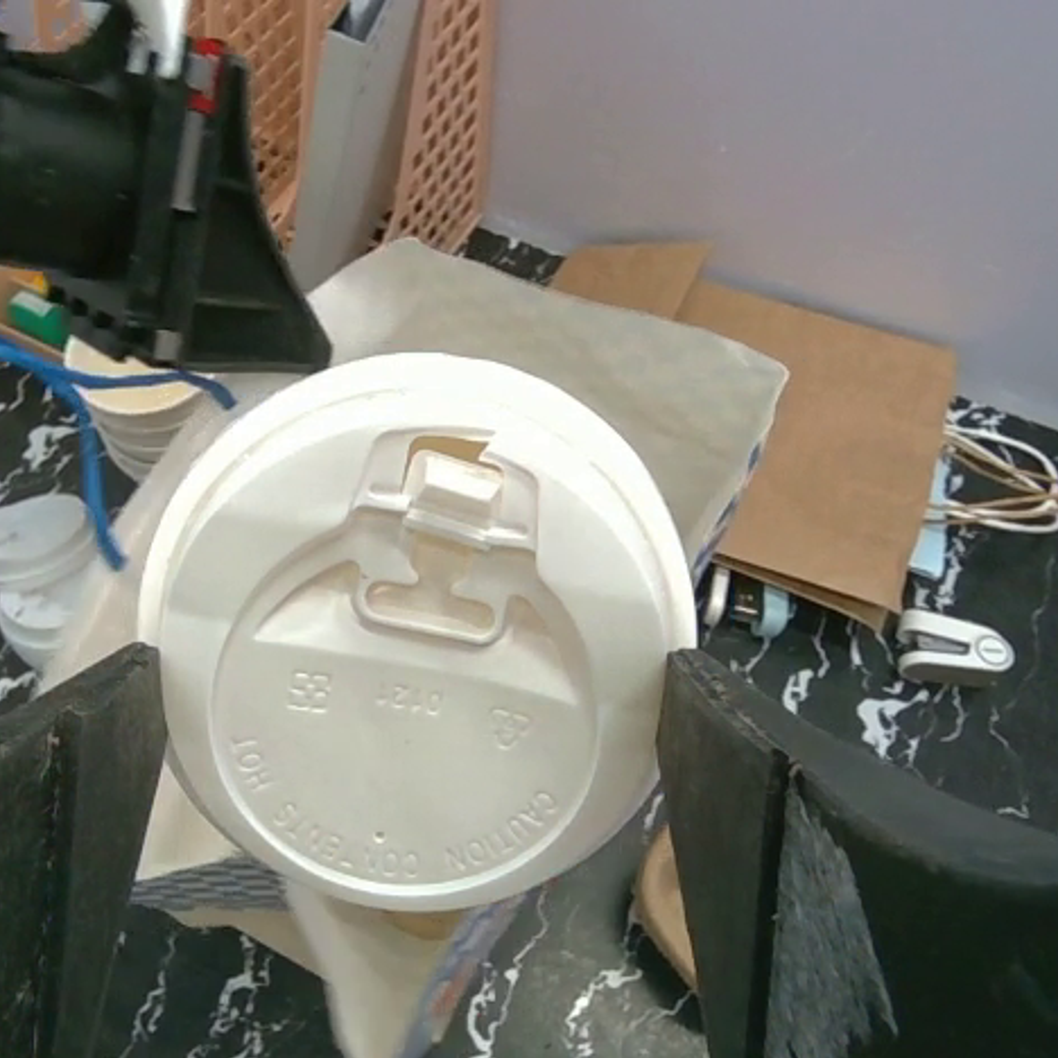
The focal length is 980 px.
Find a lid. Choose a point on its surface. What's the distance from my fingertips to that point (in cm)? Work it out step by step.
Where the fingertips would meet: pixel (409, 669), depth ~ 14.9 cm
Lid: pixel (414, 586), depth ~ 14.1 cm
Ahead = object depth - fingertip depth = 14.1 - 14.9 = -0.8 cm
Right of the fingertips ~ 0.1 cm
Down from the fingertips ~ -1.3 cm
Total distance = sqrt(ahead**2 + right**2 + down**2) = sqrt((-0.8)**2 + 0.1**2 + (-1.3)**2) = 1.5 cm
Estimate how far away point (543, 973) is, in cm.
54.1
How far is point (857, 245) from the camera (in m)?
0.71
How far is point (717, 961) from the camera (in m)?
0.11
